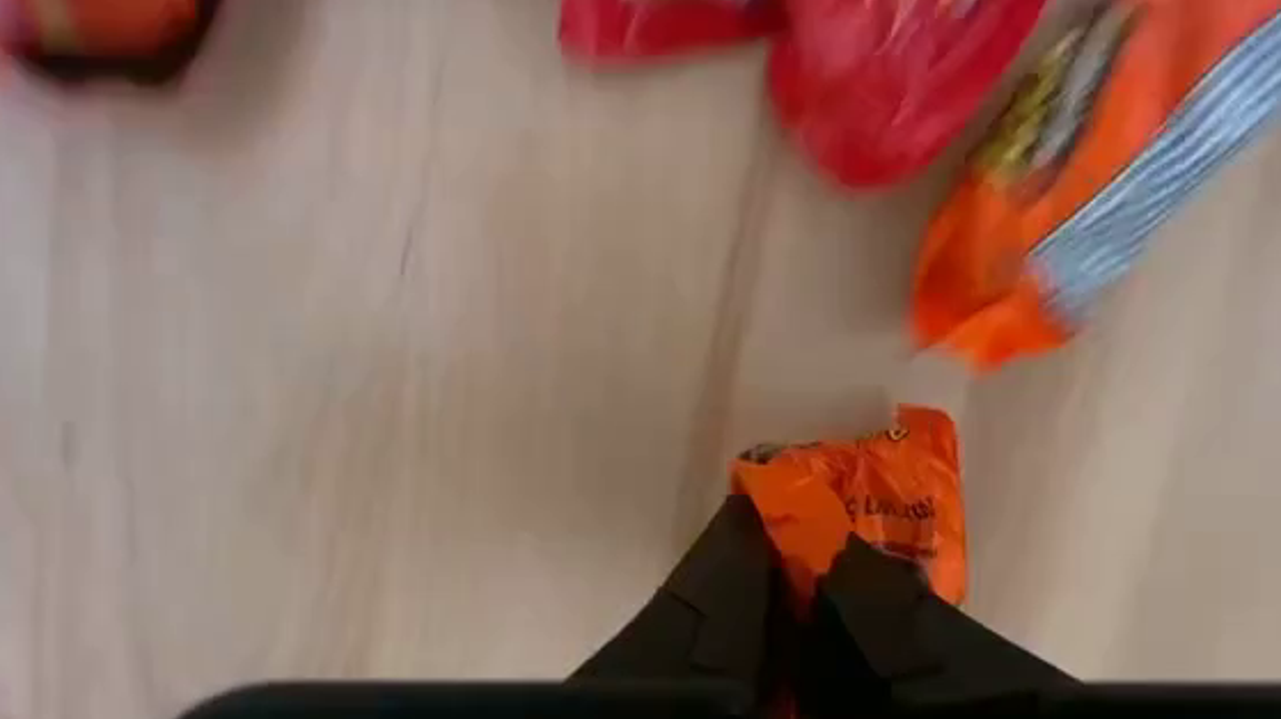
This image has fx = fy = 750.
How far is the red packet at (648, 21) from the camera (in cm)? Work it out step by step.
True size ~ 3.1 cm
Edge pixels: (562, 21), (782, 21)
Size in pixels = 782 - 562 = 220 px
Depth = focal length * true size / size in pixels = 750 * 3.1 / 220 = 10.6 cm
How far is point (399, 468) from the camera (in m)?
0.118
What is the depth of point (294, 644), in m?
0.121
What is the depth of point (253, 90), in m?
0.103
